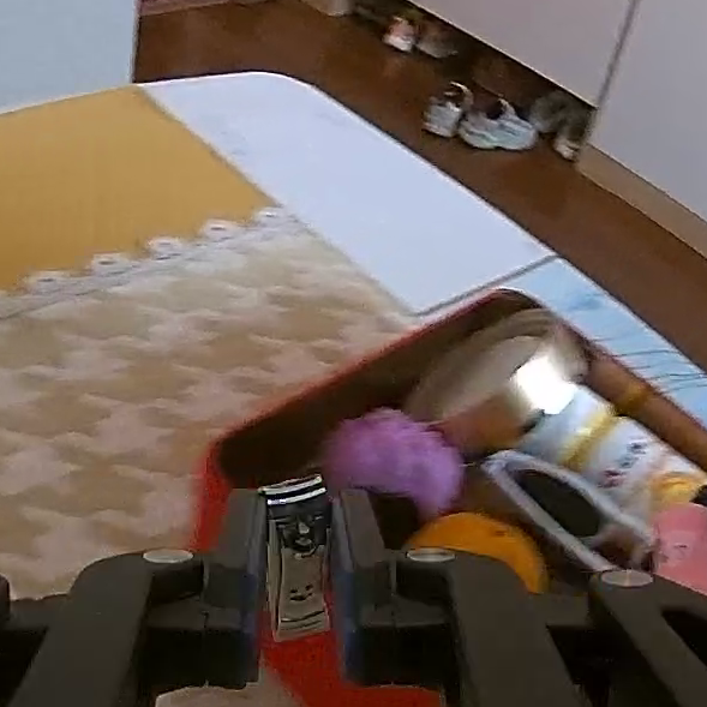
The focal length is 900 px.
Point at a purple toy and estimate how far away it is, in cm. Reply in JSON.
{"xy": [388, 453], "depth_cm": 32.0}
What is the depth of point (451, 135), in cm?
224.2
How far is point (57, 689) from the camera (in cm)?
7.3
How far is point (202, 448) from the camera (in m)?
0.376
